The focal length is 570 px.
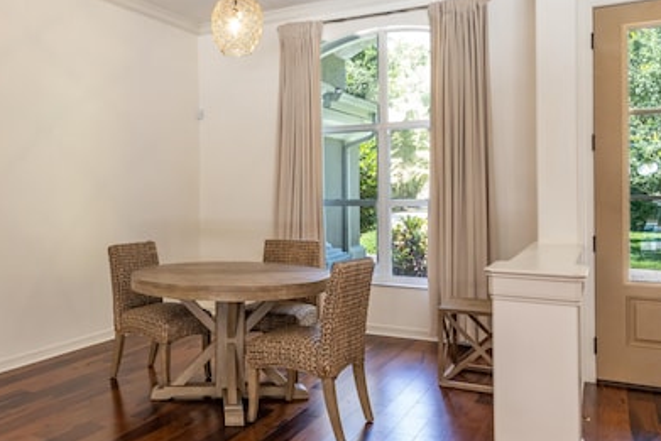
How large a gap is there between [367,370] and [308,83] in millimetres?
2503

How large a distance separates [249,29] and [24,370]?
277 centimetres

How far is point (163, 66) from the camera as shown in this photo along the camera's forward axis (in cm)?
522

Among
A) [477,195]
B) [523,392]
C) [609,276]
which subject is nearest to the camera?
[523,392]

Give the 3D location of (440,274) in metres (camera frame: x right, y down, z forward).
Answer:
(0.85, 0.41, 4.56)

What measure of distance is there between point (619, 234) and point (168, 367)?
9.54ft

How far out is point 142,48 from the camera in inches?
196

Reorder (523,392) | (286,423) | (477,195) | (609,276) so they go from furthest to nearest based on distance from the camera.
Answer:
(477,195) → (609,276) → (286,423) → (523,392)

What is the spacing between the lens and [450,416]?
126 inches

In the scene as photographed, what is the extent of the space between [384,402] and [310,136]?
2471 mm

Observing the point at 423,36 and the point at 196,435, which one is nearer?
the point at 196,435

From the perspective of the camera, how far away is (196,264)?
371 cm

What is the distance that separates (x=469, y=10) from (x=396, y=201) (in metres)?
1.66

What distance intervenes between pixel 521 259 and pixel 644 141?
4.25 feet

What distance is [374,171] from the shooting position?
5.09 metres

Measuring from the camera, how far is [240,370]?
3304 mm

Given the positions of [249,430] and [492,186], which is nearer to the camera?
[249,430]

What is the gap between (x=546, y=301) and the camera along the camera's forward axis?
2487 mm

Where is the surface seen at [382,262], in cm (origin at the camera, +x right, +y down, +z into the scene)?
(45, 36, 507)

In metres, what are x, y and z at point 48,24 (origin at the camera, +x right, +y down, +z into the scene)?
(-2.09, -1.45, 4.08)

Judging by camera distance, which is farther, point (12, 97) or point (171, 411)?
point (12, 97)

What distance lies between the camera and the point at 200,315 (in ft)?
10.9

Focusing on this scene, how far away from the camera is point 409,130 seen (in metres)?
4.90
